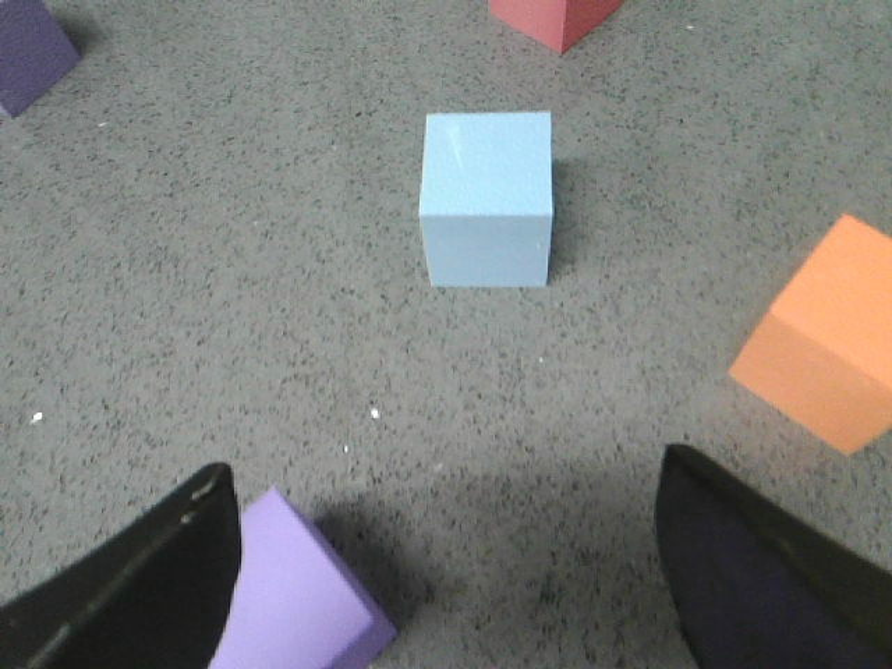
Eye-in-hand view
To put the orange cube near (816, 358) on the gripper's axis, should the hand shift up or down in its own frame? down
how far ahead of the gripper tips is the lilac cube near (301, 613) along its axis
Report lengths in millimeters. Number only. 82
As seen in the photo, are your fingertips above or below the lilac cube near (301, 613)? Above
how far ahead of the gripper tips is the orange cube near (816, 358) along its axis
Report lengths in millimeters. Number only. 150
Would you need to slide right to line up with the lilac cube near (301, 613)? No
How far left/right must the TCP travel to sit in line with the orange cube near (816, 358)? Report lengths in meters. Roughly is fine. right: 0.14
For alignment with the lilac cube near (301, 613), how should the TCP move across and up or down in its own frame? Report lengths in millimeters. left: 50; down: 101
